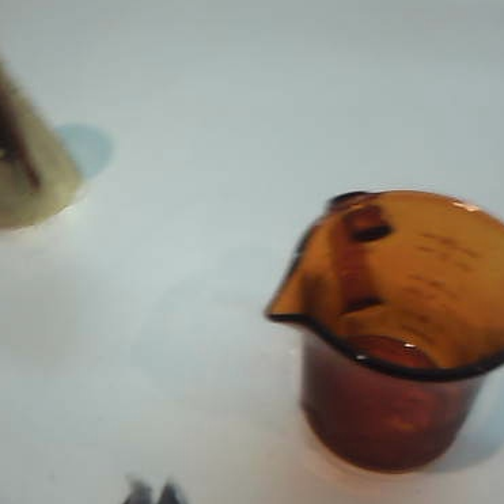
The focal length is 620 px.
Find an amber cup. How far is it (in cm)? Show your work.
Location: (413, 291)
Edge pixels: (313, 428), (475, 207)
Size in pixels = sqrt((475 - 313)^2 + (428 - 207)^2) = 274 px
Real size: about 7.8 cm
Distance = focal length * real size / size in pixels = 620 * 7.8 / 274 = 17.6 cm
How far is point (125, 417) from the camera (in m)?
0.198
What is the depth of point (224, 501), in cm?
17.9
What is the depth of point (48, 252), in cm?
24.8
